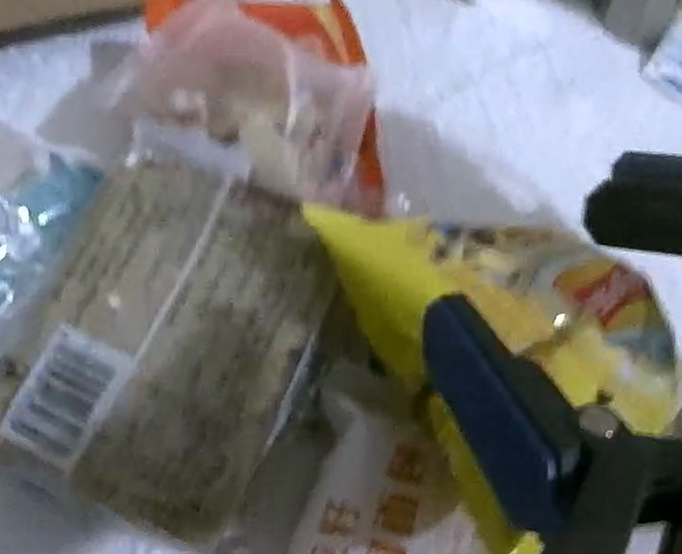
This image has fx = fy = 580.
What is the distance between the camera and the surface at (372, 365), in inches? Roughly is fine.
~7 in.
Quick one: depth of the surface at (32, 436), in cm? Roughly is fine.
~14 cm.
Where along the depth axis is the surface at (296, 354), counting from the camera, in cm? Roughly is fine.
~16 cm.
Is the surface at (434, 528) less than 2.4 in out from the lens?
No.
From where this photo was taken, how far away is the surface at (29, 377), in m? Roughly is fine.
~0.15 m.
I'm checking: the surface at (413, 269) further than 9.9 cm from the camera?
Yes.
